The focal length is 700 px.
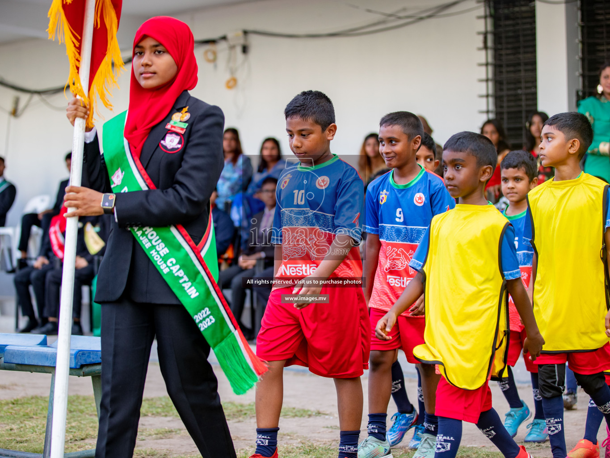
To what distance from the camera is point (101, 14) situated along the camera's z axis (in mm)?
2876

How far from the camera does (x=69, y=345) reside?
106 inches

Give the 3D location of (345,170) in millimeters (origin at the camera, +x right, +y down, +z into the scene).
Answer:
(198, -287, 3409)

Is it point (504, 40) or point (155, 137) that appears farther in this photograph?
point (504, 40)

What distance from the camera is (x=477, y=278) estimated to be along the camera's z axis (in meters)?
2.98

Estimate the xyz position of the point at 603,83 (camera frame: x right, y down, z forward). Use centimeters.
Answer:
(263, -128, 616)

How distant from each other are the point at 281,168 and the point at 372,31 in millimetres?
2341

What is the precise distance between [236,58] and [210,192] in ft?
25.1

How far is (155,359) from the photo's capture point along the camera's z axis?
7.52 metres

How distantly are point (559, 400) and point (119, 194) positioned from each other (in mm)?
2345

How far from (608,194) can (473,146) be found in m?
0.85

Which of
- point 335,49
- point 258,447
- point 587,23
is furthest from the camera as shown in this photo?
point 335,49

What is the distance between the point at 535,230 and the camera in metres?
3.59

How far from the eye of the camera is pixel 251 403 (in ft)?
17.7

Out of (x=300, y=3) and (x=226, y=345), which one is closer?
(x=226, y=345)

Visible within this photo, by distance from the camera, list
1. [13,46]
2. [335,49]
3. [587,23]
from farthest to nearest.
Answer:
[13,46]
[335,49]
[587,23]

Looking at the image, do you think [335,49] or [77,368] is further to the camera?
[335,49]

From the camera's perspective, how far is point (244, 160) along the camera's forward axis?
864 cm

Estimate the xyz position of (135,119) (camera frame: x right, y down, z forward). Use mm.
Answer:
(-677, -437, 2790)

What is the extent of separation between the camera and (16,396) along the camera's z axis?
5617 millimetres

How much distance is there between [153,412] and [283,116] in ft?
18.6

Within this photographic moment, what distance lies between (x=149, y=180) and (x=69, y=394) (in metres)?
3.61

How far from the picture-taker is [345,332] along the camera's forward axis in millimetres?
3342
